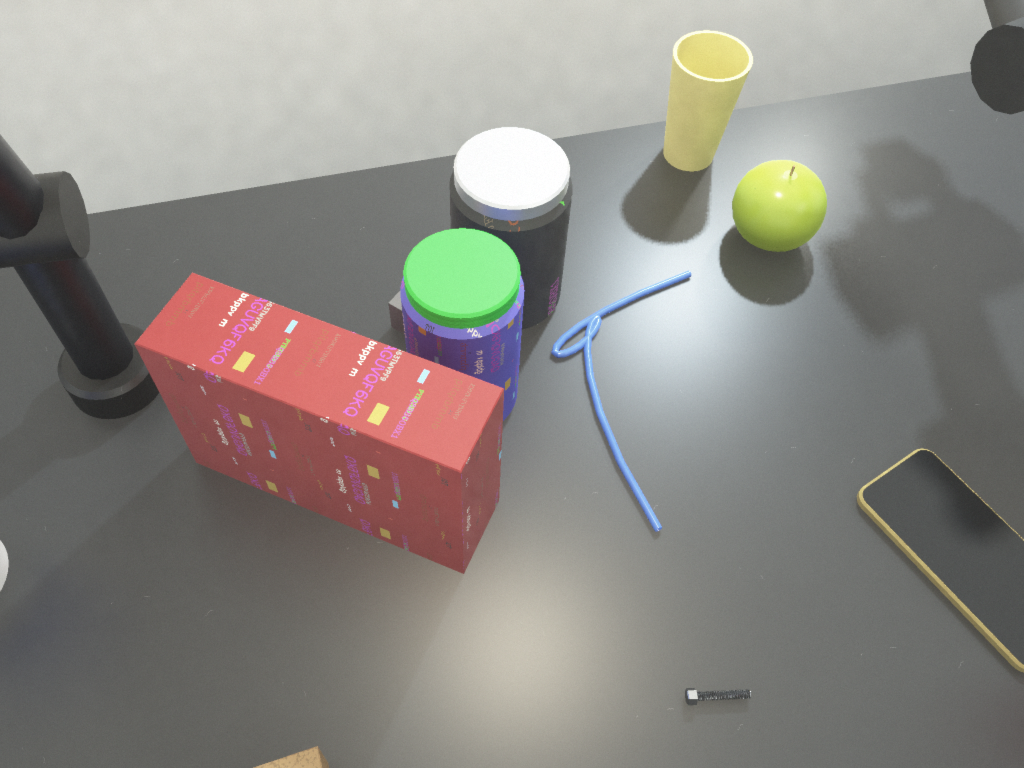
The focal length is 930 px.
Query: Measure how far the spot at (352, 410) and the jar at (466, 307) are from each other.
(A) 42.4 cm (B) 10.1 cm (C) 4.9 cm (D) 20.7 cm
Result: (B)
Query: How far does the camera sit from the jar at (466, 307)?
(A) 58.1 cm (B) 37.9 cm
Result: (A)
Query: What's the camera's distance to the bolt at (714, 695)?
(A) 95.9 cm (B) 59.2 cm
Result: (B)
Query: What's the distance from my viewpoint to the spot at (101, 366)?
(A) 66.4 cm (B) 24.2 cm (C) 40.1 cm (D) 109.9 cm
Result: (A)
